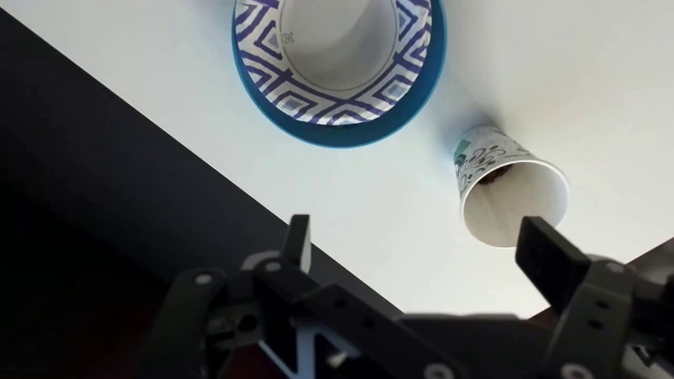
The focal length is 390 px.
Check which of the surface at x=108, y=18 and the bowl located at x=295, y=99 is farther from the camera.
My answer is the surface at x=108, y=18.
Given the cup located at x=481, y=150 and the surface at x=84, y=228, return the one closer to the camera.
The cup located at x=481, y=150.
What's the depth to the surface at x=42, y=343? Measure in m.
Somewhere near 0.675 metres.
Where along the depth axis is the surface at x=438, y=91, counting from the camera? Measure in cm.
Roughly 38.5 centimetres.
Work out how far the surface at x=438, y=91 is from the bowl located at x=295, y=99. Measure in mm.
152 millimetres or so.
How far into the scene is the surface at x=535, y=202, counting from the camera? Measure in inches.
About 13.7 inches.
